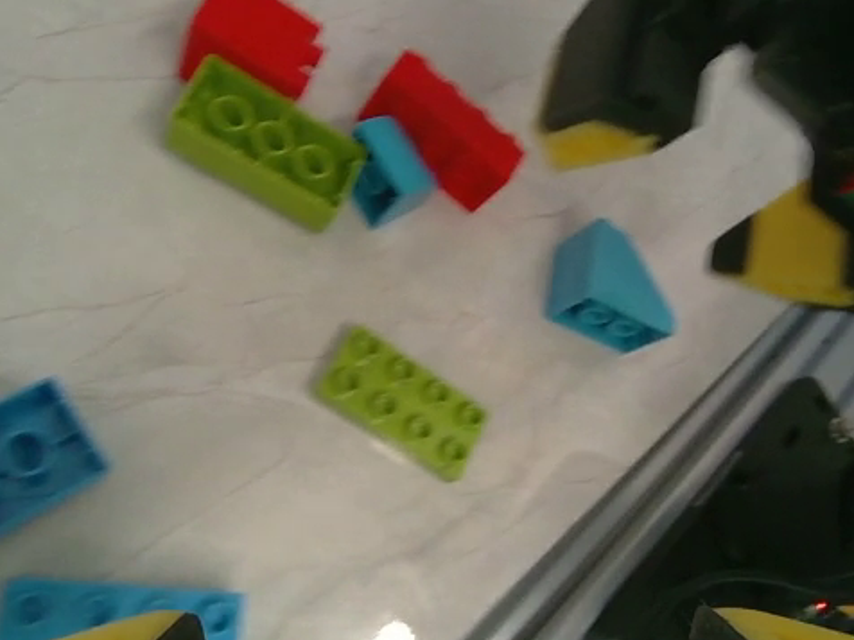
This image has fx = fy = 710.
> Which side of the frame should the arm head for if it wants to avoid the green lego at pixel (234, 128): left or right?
right
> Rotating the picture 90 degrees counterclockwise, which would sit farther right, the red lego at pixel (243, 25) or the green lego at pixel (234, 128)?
the green lego
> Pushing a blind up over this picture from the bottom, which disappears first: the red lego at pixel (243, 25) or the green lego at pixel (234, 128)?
the green lego
